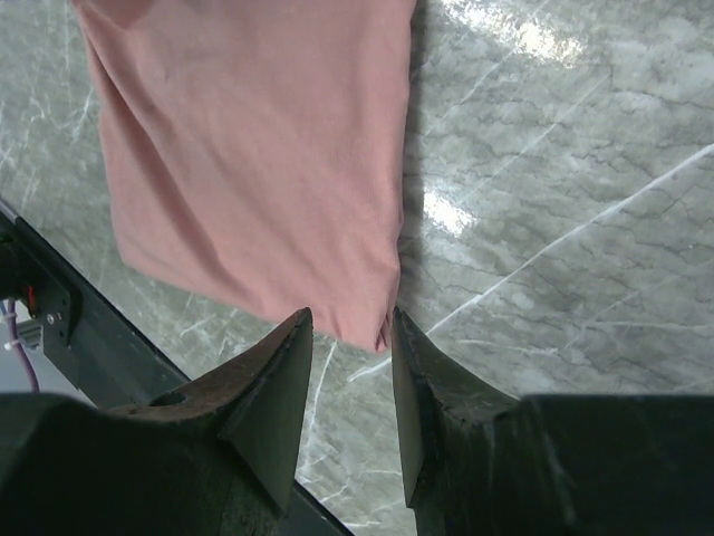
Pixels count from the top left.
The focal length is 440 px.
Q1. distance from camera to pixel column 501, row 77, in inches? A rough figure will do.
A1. 7 in

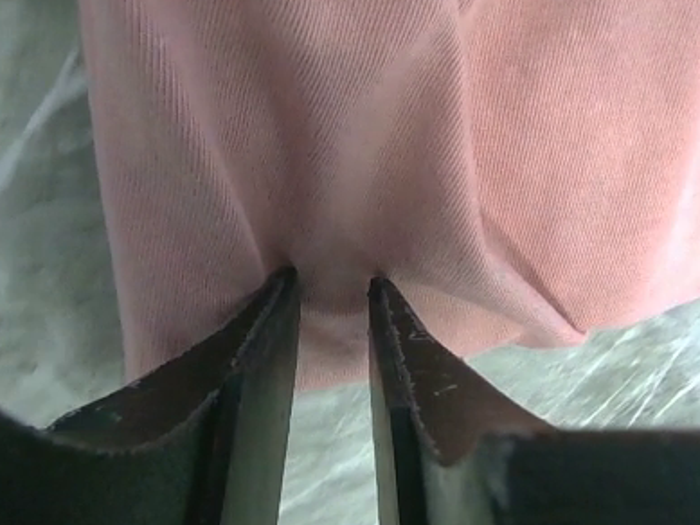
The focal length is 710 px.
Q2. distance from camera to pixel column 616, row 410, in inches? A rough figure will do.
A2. 11 in

